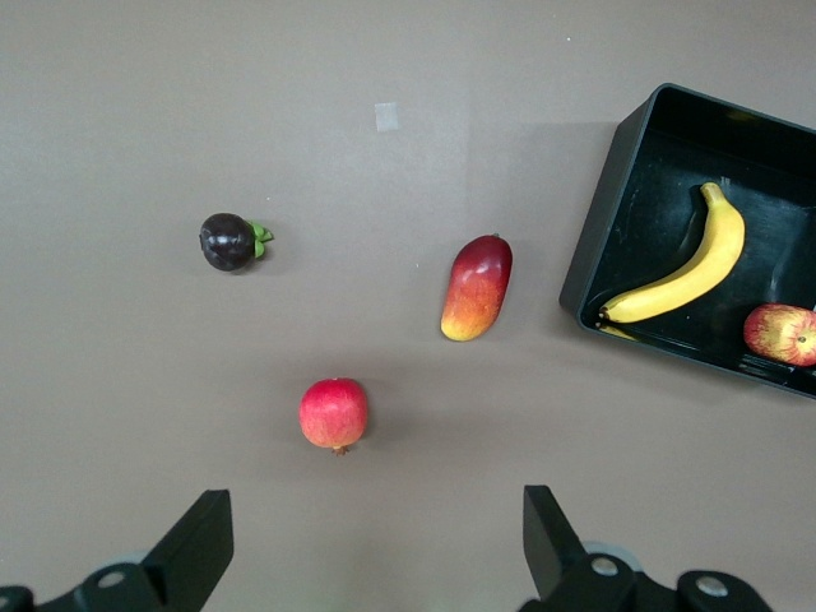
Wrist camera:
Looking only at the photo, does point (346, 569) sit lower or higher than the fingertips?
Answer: Lower
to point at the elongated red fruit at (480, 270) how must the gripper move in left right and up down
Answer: 8.1 centimeters right / 7.3 centimeters up
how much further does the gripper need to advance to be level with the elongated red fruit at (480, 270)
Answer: About 36.4 centimeters
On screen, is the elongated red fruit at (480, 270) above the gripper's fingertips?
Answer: Yes
